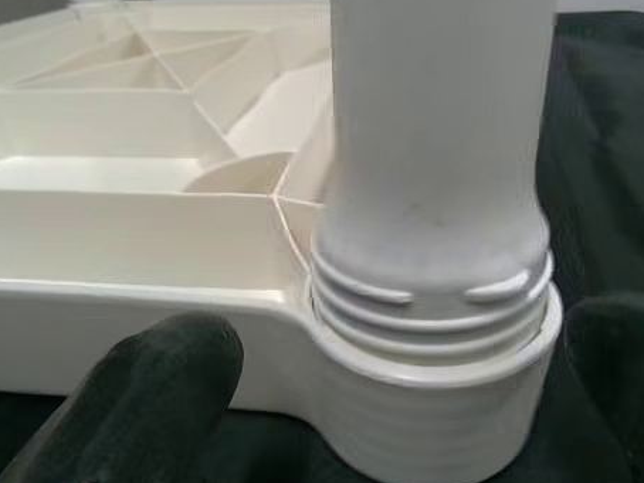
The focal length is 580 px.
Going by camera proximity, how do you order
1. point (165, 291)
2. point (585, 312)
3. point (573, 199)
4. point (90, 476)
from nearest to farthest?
point (90, 476) < point (585, 312) < point (165, 291) < point (573, 199)

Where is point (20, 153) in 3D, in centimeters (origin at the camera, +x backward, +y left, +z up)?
(-29.3, 14.7, 4.3)

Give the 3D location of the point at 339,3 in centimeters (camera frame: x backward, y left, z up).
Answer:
(-9.2, -0.3, 3.7)

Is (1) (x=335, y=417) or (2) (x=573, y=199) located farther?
(2) (x=573, y=199)

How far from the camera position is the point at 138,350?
76 mm

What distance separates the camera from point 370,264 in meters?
0.102

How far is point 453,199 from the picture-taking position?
0.097m

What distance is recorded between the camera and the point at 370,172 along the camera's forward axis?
0.100 m

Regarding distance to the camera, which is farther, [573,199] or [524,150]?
[573,199]

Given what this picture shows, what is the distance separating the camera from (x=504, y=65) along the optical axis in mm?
89

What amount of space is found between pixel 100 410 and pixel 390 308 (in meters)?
0.053

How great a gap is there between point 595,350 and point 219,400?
60 millimetres

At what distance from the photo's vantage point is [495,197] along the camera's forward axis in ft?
0.324

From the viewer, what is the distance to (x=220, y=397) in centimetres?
8.9

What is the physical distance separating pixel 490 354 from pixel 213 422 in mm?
52

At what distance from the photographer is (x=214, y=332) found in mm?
92

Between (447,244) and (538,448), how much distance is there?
0.064 meters

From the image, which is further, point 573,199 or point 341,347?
point 573,199

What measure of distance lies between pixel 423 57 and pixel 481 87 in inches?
0.41

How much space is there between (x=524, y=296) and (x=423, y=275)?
2.0 cm

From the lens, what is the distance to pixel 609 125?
314 millimetres

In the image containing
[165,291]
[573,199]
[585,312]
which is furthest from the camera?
[573,199]

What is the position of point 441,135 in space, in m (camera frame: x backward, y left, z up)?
(-0.093, -0.020, 0.017)
